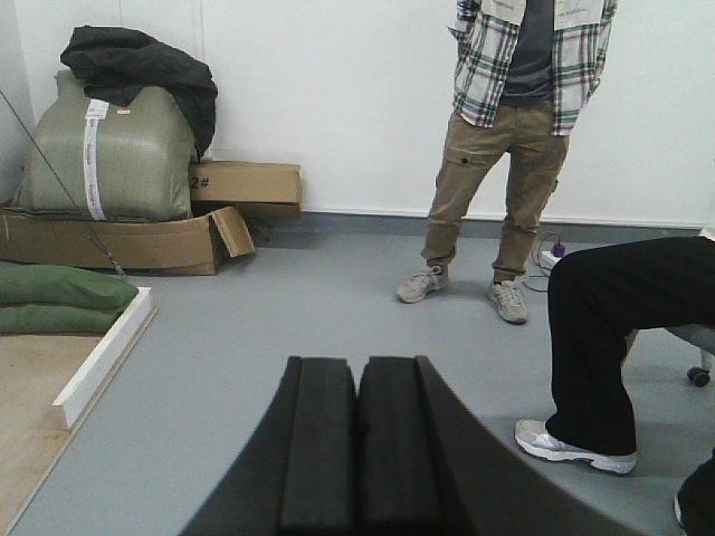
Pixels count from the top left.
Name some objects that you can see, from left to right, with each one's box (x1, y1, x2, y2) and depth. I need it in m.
- cardboard box: [0, 207, 255, 275]; 2.246 m
- green sandbag: [0, 265, 139, 312]; 1.778 m
- wooden platform: [0, 288, 155, 534]; 1.578 m
- green sandbag: [0, 304, 121, 334]; 1.782 m
- green sandbag: [12, 70, 194, 222]; 2.150 m
- black jacket: [60, 26, 218, 156]; 2.220 m
- cardboard box: [189, 161, 302, 218]; 2.445 m

